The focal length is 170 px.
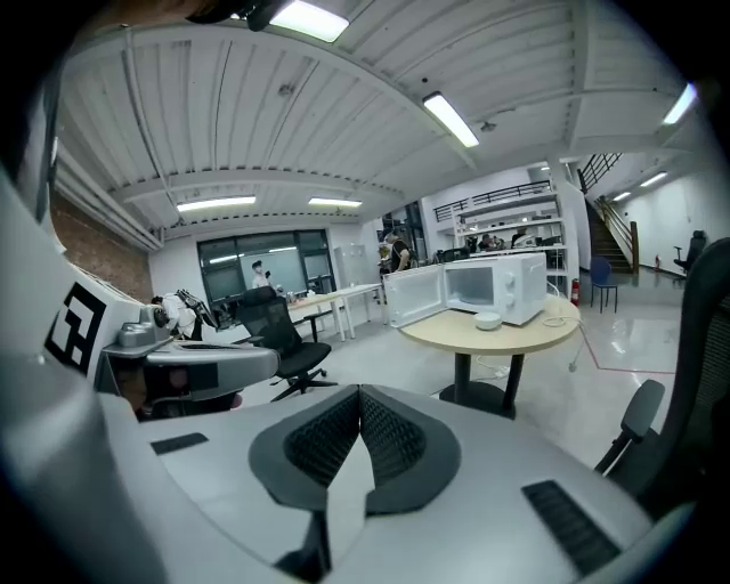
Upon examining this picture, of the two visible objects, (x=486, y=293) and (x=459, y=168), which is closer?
(x=486, y=293)

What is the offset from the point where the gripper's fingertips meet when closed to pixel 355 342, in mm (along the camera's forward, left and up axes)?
(2530, 92, -633)

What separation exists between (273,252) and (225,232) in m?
1.30

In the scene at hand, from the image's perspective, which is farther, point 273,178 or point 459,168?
point 459,168

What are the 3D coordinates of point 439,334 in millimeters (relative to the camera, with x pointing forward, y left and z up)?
(642, -307, -143)

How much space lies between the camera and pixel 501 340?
48.0 centimetres

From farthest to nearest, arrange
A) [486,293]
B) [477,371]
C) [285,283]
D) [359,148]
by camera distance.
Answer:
[285,283], [359,148], [477,371], [486,293]

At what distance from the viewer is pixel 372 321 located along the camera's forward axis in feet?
11.77

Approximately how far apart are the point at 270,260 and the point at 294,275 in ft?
2.50

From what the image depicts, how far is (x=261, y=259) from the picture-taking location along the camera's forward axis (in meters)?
4.05

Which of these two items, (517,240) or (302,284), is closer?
(517,240)

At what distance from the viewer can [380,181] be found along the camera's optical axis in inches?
129.91

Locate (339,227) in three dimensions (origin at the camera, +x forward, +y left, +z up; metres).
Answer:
(5.025, 0.680, 2.158)

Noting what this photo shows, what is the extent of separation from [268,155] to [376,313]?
3.62m

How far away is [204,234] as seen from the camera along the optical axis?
9.719 feet

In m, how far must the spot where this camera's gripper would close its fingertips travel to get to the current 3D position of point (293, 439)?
0.06

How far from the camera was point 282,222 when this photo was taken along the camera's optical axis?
3996 mm

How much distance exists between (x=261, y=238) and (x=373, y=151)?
3387 millimetres

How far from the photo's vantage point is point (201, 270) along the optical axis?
10.212ft

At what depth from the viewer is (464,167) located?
279.5 cm

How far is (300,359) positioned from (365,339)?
1463 millimetres

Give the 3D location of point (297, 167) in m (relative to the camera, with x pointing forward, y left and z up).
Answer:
(2.262, 1.019, 2.079)

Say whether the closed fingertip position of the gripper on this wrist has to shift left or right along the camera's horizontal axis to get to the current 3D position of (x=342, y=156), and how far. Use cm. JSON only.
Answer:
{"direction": "left", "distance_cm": 28.9}

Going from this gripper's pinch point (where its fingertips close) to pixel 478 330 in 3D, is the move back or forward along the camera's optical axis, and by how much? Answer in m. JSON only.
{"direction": "forward", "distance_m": 0.484}

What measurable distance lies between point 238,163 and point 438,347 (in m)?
3.05

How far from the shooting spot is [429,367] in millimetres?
1650

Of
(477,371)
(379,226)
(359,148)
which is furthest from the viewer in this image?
(379,226)
